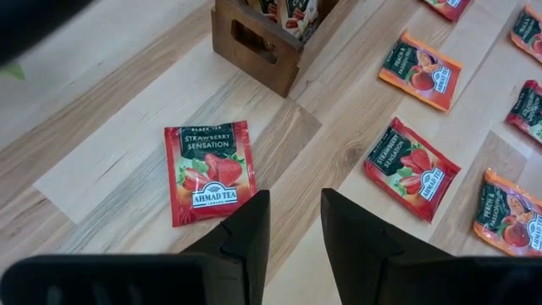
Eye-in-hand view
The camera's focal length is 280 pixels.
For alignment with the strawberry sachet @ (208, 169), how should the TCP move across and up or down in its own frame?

59 millimeters left, 26 millimeters down.

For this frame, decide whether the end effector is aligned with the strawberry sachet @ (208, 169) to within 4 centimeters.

No.

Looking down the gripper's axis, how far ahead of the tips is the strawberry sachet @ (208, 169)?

95 millimeters.

